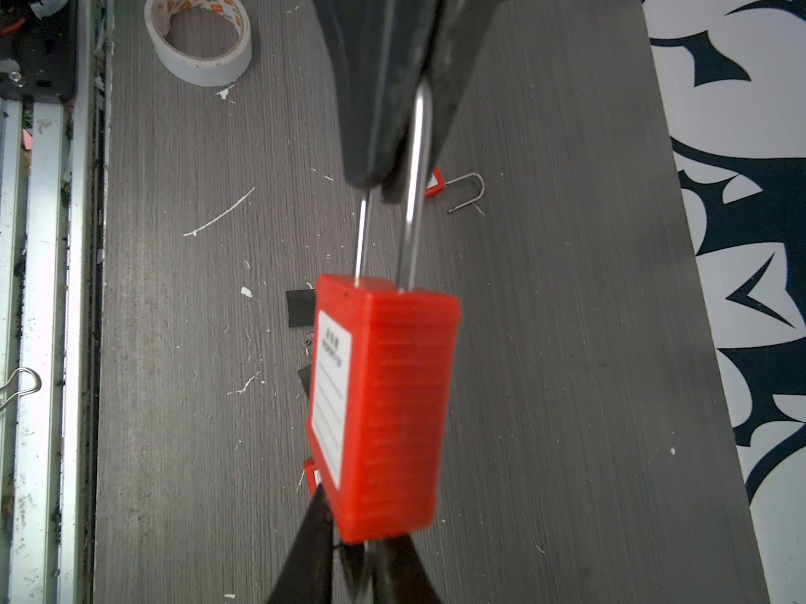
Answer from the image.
How should the TCP move, along its own three axes, to reach the lock at column 396, row 408?
Answer: right by 0.3in / up by 1.7in / back by 0.6in
my fingertips and the key at column 367, row 570: how far apart?
Answer: 0.9in
